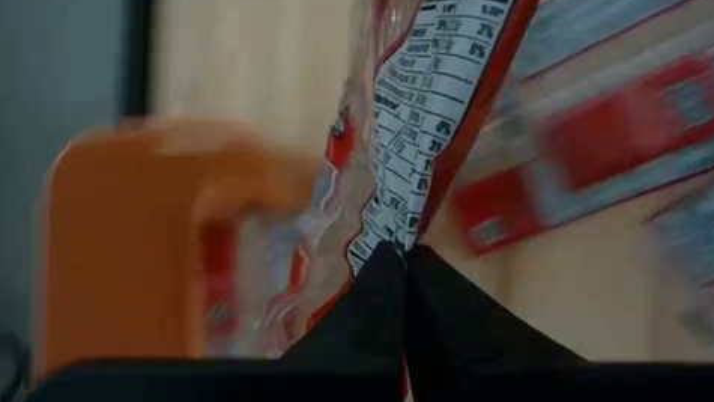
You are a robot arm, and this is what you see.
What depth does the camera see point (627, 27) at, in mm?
Close to 267 mm.

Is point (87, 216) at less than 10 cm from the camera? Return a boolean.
false

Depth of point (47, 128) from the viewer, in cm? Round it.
196 cm or so.

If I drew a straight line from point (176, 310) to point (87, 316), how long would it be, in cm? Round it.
The distance is about 7 cm.

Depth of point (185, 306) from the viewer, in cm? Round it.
Roughly 38 cm from the viewpoint.

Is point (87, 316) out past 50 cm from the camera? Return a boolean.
false

